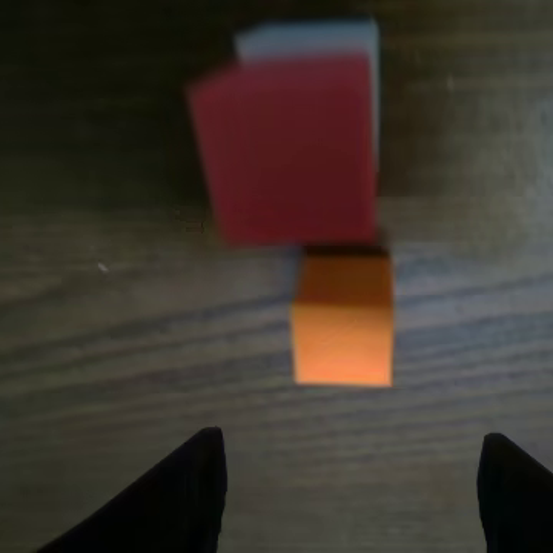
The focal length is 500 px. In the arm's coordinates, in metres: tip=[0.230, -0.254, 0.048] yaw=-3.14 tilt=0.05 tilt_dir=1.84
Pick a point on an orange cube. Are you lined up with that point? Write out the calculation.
Orange cube: pixel (343, 320)
Going straight down, the gripper lands at: (353, 348)
Gap right in the picture ≈ -0.002 m
Gap up in the picture ≈ 0.009 m
Picture right, in the arm's axes = (cos(yaw), sin(yaw)) = (cos(-3.14), sin(-3.14)) = (-1.000, -0.002)
Picture up, in the arm's axes = (-sin(yaw), cos(yaw)) = (0.002, -1.000)
Move = gap right * picture right + gap up * picture up = -0.002 * (-1.000, -0.002) + 0.009 * (0.002, -1.000) = (0.002, -0.009) m
New position = tip + move = (0.230, -0.254) + (0.002, -0.009) = (0.232, -0.263) m
Length of the move = sqrt(0.002^2 + (-0.009)^2) = 0.009 m
Lined up (within 0.02 m)? 0.009 < 0.02, so yes
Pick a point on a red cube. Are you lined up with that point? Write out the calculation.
Red cube: pixel (288, 146)
Going straight down, the gripper lands at: (353, 348)
Gap right in the picture ≈ -0.008 m
Gap up in the picture ≈ 0.059 m
Picture right, in the arm's axes = (cos(yaw), sin(yaw)) = (cos(-3.14), sin(-3.14)) = (-1.000, -0.002)
Picture up, in the arm's axes = (-sin(yaw), cos(yaw)) = (0.002, -1.000)
Move = gap right * picture right + gap up * picture up = -0.008 * (-1.000, -0.002) + 0.059 * (0.002, -1.000) = (0.008, -0.059) m
New position = tip + move = (0.230, -0.254) + (0.008, -0.059) = (0.238, -0.313) m
Length of the move = sqrt(0.008^2 + (-0.059)^2) = 0.060 m
Lined up (within 0.02 m)? 0.060 >= 0.02, so no
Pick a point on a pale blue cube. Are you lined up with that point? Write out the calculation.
Pale blue cube: pixel (311, 37)
Going straight down, the gripper lands at: (353, 348)
Gap right in the picture ≈ -0.009 m
Gap up in the picture ≈ 0.071 m
Picture right, in the arm's axes = (cos(yaw), sin(yaw)) = (cos(-3.14), sin(-3.14)) = (-1.000, -0.002)
Picture up, in the arm's axes = (-sin(yaw), cos(yaw)) = (0.002, -1.000)
Move = gap right * picture right + gap up * picture up = -0.009 * (-1.000, -0.002) + 0.071 * (0.002, -1.000) = (0.009, -0.071) m
New position = tip + move = (0.230, -0.254) + (0.009, -0.071) = (0.239, -0.325) m
Length of the move = sqrt(0.009^2 + (-0.071)^2) = 0.072 m
Lined up (within 0.02 m)? 0.072 >= 0.02, so no
